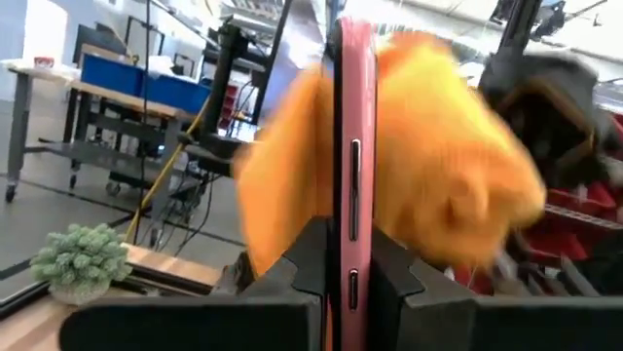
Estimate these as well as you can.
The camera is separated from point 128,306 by 3 cm.
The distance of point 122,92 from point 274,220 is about 278 cm.
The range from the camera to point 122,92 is 239 cm.
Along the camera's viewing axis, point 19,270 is 193 cm out.
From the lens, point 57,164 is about 347 cm away.
